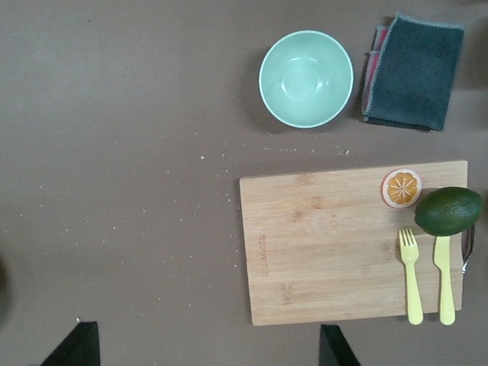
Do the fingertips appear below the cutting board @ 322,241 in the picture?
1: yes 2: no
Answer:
1
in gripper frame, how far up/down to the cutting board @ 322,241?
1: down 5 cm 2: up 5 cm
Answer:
1
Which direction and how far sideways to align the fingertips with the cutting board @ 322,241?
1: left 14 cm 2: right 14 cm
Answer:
2
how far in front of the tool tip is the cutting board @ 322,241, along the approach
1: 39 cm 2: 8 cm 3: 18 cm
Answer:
1
